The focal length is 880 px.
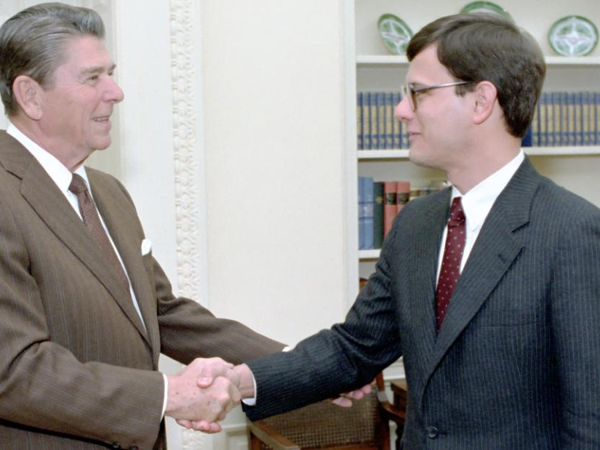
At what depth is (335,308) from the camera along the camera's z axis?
3.63 m

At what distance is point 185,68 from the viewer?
3315mm

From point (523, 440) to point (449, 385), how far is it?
0.18 m

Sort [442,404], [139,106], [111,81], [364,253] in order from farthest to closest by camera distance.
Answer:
[364,253]
[139,106]
[111,81]
[442,404]

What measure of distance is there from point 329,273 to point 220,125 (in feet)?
2.45

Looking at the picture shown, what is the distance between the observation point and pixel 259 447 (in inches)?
128

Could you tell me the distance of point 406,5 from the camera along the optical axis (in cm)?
409

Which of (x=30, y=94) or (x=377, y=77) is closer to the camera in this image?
(x=30, y=94)

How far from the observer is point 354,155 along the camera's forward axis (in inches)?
145

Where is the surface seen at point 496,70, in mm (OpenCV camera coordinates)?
(426, -336, 1921)

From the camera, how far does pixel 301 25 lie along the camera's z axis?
138 inches

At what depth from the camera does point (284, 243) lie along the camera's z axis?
3.55 meters

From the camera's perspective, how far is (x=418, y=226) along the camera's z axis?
2063 millimetres

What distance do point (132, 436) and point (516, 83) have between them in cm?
113

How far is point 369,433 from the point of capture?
3.54 metres

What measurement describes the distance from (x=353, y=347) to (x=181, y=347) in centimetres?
52

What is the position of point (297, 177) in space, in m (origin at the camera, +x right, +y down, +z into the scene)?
(-0.01, -0.19, 3.54)

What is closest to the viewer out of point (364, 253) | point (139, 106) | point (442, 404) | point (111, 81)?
point (442, 404)

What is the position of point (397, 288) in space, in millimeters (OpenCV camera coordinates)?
(225, 148, 2045)

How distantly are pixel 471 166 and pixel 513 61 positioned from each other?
0.24m

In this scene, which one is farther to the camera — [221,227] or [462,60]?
[221,227]

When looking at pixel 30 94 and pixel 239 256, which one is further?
pixel 239 256

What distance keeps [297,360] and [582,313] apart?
0.88 meters
